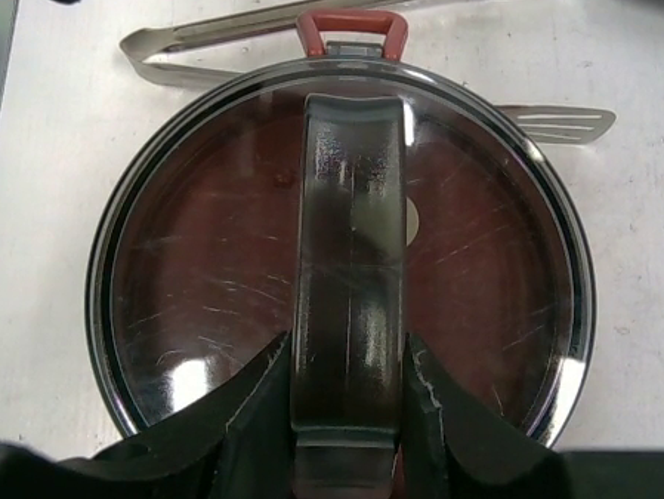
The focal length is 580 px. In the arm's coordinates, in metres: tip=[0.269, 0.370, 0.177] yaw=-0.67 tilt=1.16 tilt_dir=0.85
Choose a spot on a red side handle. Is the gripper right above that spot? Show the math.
Red side handle: at (312, 22)
Where the gripper would land: (350, 347)
Gap right in the image ≈ -0.013 m
Gap up in the image ≈ 0.112 m
Image right, in the arm's axes = (cos(yaw), sin(yaw)) = (cos(-0.67), sin(-0.67)) = (0.784, -0.621)
Image up, in the arm's axes = (-sin(yaw), cos(yaw)) = (0.621, 0.784)
Move = gap right × image right + gap up × image up = -0.013 × (0.784, -0.621) + 0.112 × (0.621, 0.784) = (0.059, 0.096) m
Goal = tip + move = (0.269, 0.370) + (0.059, 0.096) = (0.328, 0.466) m
Distance to move = √(0.059² + 0.096²) = 0.113 m
Lined up (within 0.02 m)? 0.113 ≥ 0.02, so no
